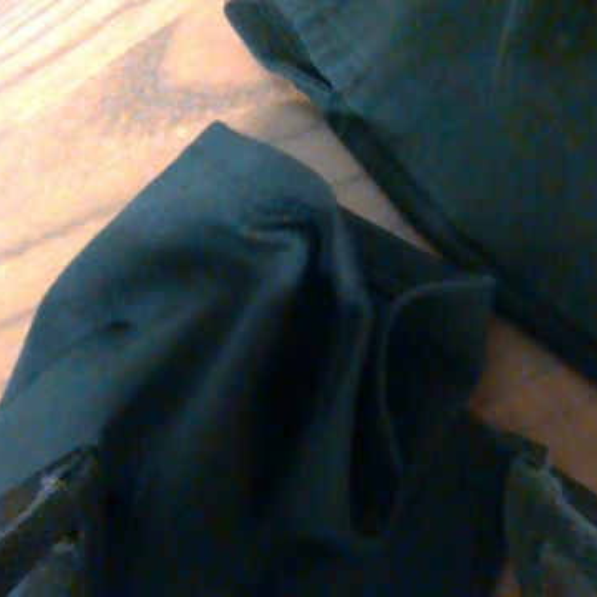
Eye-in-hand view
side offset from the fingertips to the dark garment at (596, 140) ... Right: 0.057 metres
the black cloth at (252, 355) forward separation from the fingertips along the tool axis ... 0.023 metres
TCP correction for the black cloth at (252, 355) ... Left: 0.011 metres; up: 0.015 metres
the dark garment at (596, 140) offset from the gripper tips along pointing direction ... 0.036 metres
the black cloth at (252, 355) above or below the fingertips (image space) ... Above
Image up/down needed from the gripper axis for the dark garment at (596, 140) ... Up
